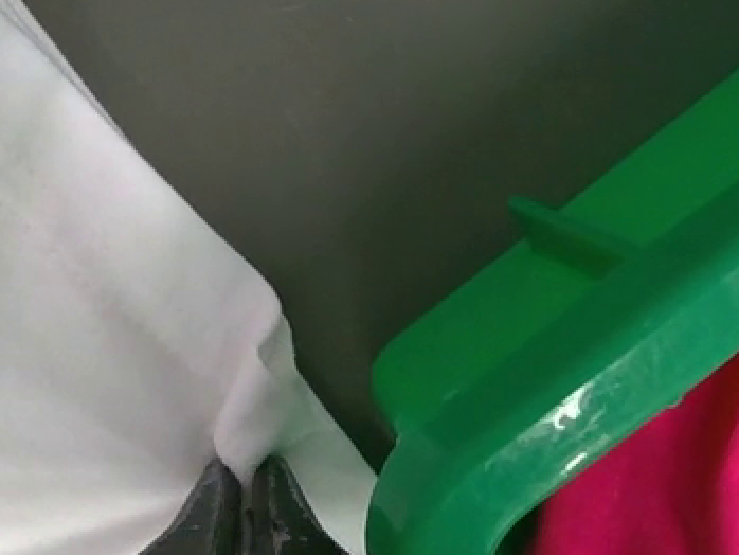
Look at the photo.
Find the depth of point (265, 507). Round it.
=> About 11 centimetres from the camera.
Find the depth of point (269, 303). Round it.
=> About 14 centimetres from the camera.
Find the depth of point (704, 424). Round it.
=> About 16 centimetres from the camera.
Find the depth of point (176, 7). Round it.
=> About 13 centimetres from the camera.
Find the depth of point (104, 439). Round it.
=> About 13 centimetres from the camera.
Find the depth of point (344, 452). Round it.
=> About 15 centimetres from the camera.
